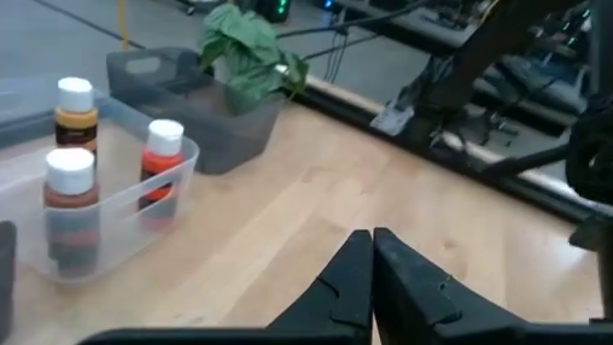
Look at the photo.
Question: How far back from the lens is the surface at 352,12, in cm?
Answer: Approximately 116.0 cm.

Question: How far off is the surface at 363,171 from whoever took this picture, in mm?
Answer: I'd say 580 mm.

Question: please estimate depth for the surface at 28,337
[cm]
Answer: 27.0 cm, roughly.

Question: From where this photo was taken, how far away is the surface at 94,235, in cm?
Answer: It's about 29.5 cm away.

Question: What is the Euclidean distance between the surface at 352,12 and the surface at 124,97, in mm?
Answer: Close to 854 mm.

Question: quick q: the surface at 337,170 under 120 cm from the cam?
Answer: Yep.

